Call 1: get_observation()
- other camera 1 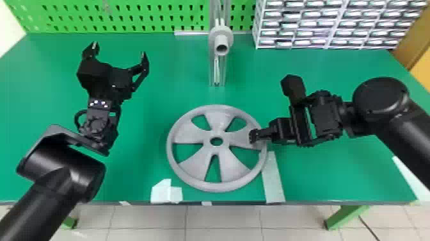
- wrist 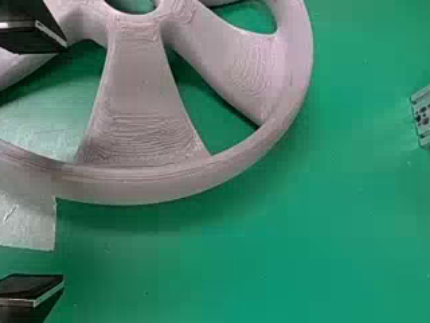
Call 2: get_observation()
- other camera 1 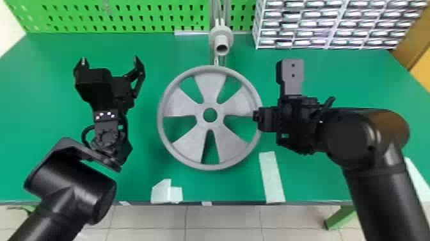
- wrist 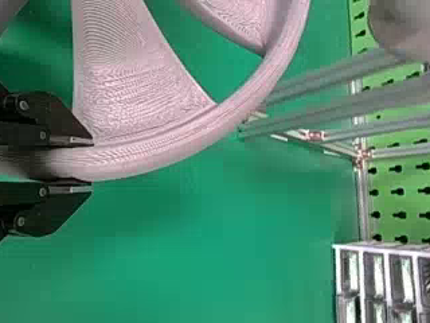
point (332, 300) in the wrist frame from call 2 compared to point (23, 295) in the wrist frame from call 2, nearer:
point (23, 295) in the wrist frame from call 2
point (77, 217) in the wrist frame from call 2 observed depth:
10 inches
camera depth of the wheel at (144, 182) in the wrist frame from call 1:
6 inches
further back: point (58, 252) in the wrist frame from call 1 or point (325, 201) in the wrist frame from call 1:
point (325, 201) in the wrist frame from call 1
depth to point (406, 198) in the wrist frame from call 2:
25 inches
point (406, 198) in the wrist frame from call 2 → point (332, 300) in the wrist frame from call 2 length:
11 inches
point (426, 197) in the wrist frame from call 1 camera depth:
11 inches
